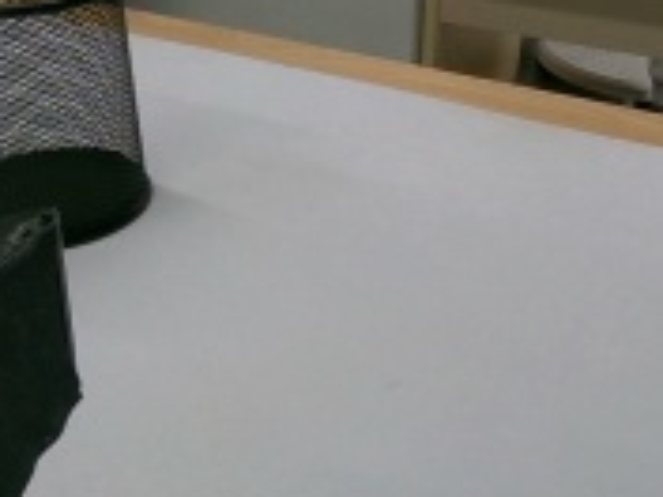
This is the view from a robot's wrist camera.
How far is the point at [529, 352] from where the picture was taken? Roughly is fine.
Answer: 27 centimeters
Judging from the image, how far is the point at [529, 352] from the point at [502, 344]? Roughly is fine.
Answer: 1 centimeter
What's the camera's distance to the point at [502, 344]? Roughly is fine.
Answer: 28 centimeters
what is distance of the point at [563, 231] to the camera
Roughly is fine.
Answer: 34 centimeters
From this vantage point, how far off is the point at [548, 250]? Roughly is fine.
Answer: 33 centimeters
